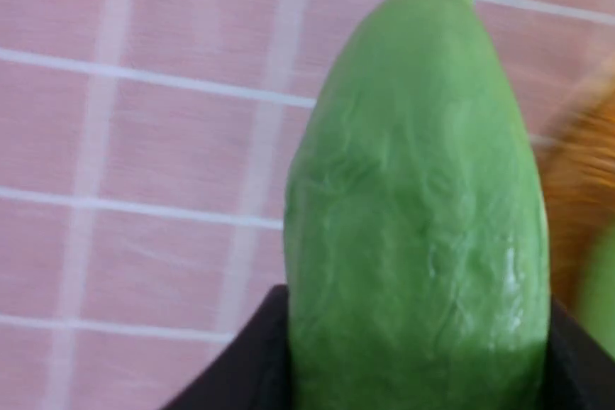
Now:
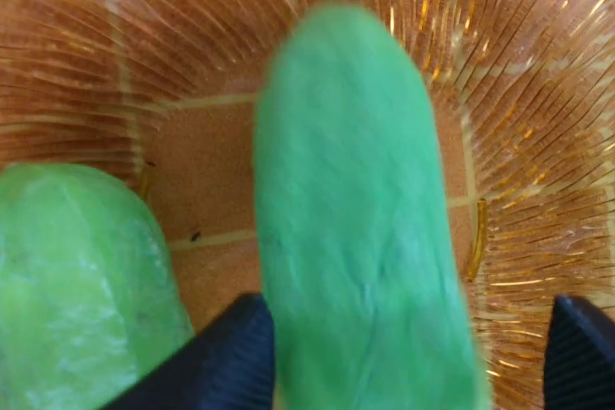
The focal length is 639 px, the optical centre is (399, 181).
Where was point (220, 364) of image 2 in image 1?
on the gripper
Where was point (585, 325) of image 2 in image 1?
on the gripper
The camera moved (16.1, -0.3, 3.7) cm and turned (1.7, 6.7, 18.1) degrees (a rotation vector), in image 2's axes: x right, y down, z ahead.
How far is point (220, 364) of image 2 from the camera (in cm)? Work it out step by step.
Same point in image 1: it moves with the camera, so can't triangulate
Depth: about 8.8 cm
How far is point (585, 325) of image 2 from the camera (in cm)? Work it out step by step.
Same point in image 1: it moves with the camera, so can't triangulate
Depth: about 10.1 cm
